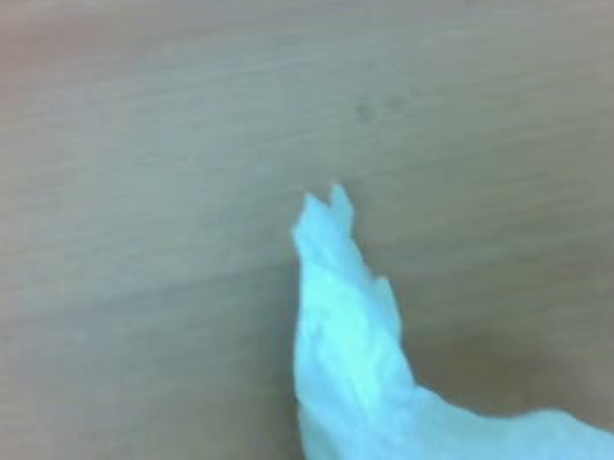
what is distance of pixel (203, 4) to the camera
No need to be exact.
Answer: 19 centimeters
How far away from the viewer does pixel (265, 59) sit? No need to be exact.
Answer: 19 centimeters
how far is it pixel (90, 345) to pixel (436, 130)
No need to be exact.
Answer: 7 centimeters
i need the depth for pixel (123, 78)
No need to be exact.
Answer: 19 centimeters
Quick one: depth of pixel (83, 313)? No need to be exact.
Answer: 19 centimeters
